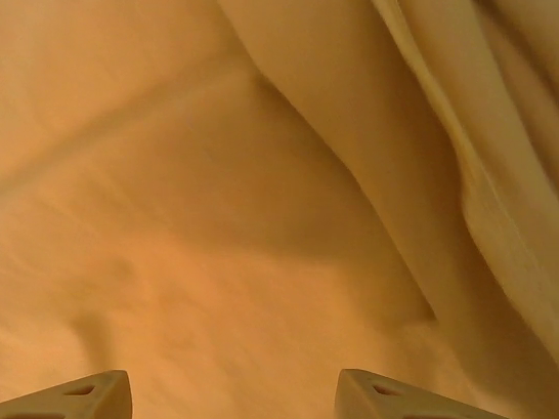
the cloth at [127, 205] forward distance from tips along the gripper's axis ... 6.4 centimeters.
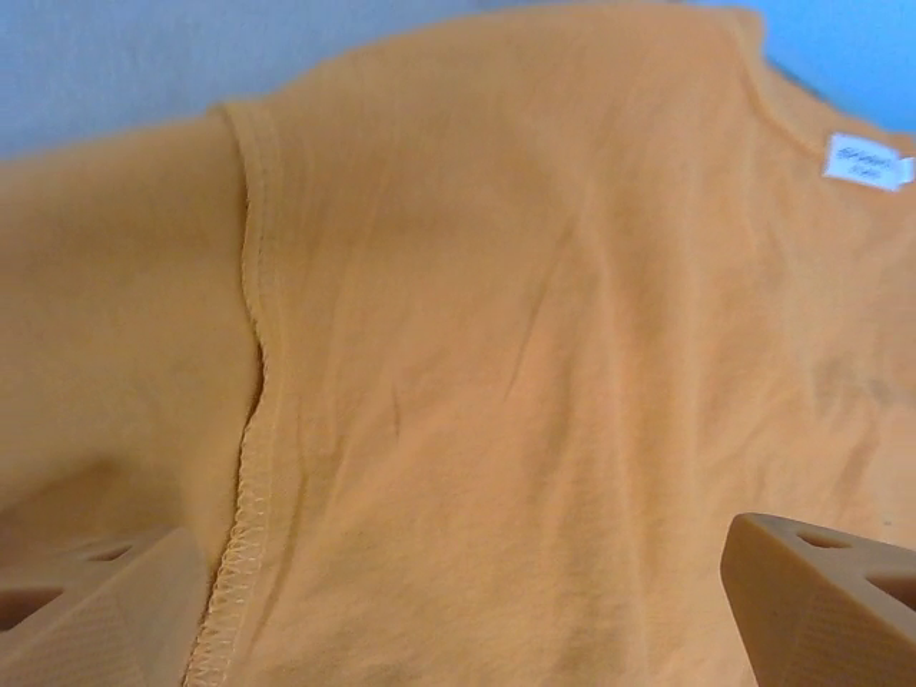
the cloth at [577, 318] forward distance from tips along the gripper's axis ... 8.4 centimeters.
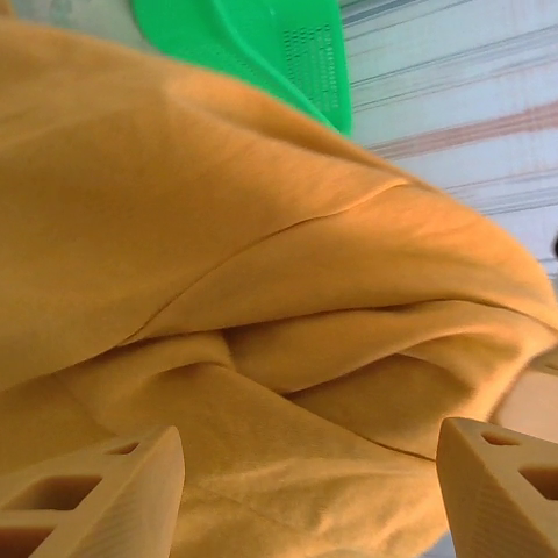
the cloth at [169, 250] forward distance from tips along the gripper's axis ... 3.1 centimeters.
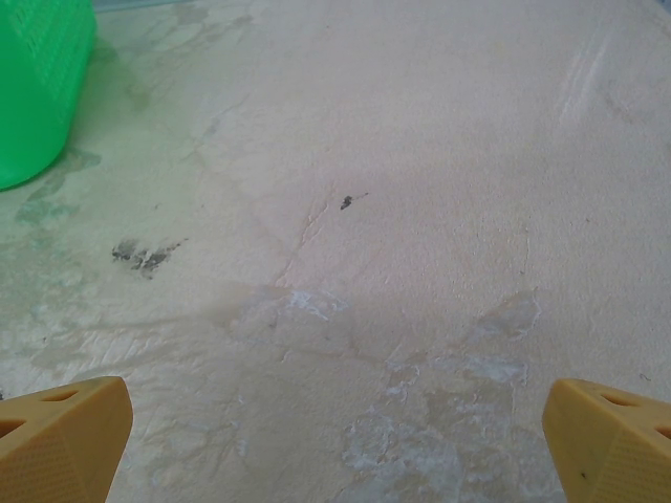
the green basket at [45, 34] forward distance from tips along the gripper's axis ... 17.9 centimeters.
